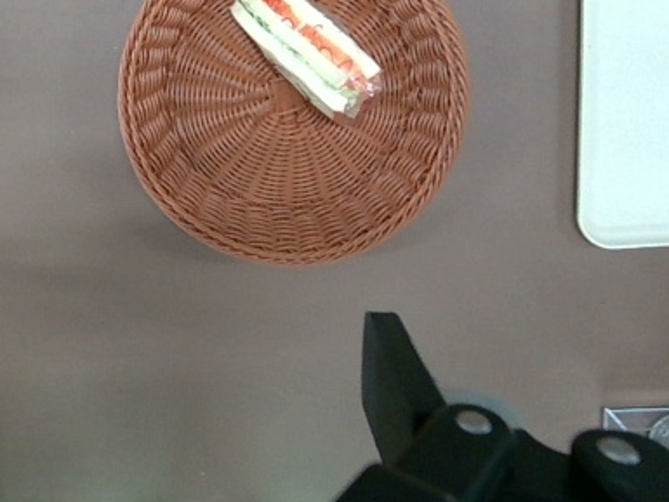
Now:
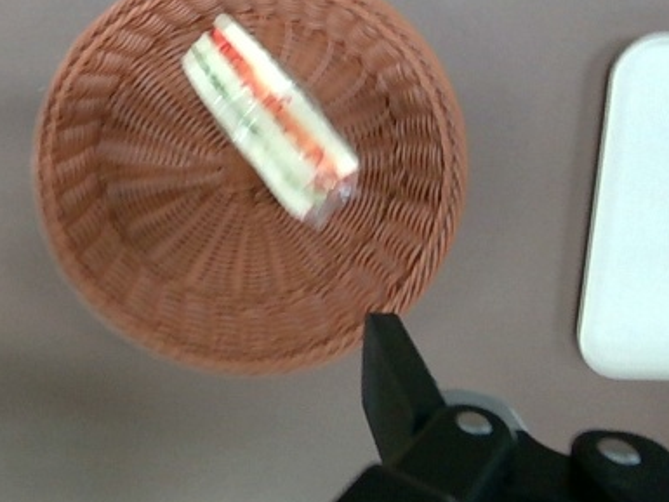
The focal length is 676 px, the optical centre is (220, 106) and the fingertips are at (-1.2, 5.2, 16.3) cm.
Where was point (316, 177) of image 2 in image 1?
[348, 80]
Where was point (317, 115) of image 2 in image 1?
[345, 35]
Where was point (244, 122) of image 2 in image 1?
[286, 47]
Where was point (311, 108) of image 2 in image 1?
[340, 30]
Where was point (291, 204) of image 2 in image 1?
[329, 103]
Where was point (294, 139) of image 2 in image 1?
[328, 54]
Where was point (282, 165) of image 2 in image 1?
[320, 75]
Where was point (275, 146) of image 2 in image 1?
[313, 62]
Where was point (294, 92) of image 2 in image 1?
[324, 20]
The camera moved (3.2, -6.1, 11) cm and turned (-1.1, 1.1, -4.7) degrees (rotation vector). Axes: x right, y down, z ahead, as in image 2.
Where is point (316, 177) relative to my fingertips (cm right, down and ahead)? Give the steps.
In image 1: (348, 80)
Lens distortion: small
Corrected for the turn = (348, 80) rotated by (1.1, -1.1, 4.7) degrees = (337, 77)
Disparity in y = 77 - 177 = -100 px
Pixels from centre = 77 - 106 = -29 px
Depth = (focal length * move down - pixels from centre * move ahead) / disparity = (676 * (-6.1) - (-29) * 11) / (-100) = (-4123.6 - (-319)) / (-100) = -3804.6 / (-100) = 38.0 cm
Right of the camera = (x - centre x) * depth / focal length = (316 - 220) * 38.0 / 676 = 5.4 cm
Down from the camera = (y - centre y) * depth / focal length = (177 - 106) * 38.0 / 676 = 4.0 cm
Offset = (right, down, depth) - fingertips = (5.4, 4.0, 38.0) - (-1.2, 5.2, 16.3) = (6.6, -1.2, 21.7) cm
Between the fingers? no
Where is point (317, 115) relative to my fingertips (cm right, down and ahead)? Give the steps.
In image 1: (345, 35)
Lens distortion: small
Corrected for the turn = (345, 35) rotated by (1.1, -1.1, 4.7) degrees = (338, 32)
Disparity in y = 32 - 115 = -83 px
Pixels from centre = 32 - 106 = -74 px
Depth = (focal length * move down - pixels from centre * move ahead) / disparity = (676 * (-6.1) - (-74) * 11) / (-83) = (-4123.6 - (-814)) / (-83) = -3309.6 / (-83) = 39.9 cm
Right of the camera = (x - centre x) * depth / focal length = (317 - 220) * 39.9 / 676 = 5.7 cm
Down from the camera = (y - centre y) * depth / focal length = (115 - 106) * 39.9 / 676 = 0.5 cm
Offset = (right, down, depth) - fingertips = (5.7, 0.5, 39.9) - (-1.2, 5.2, 16.3) = (6.9, -4.7, 23.6) cm
Between the fingers? no
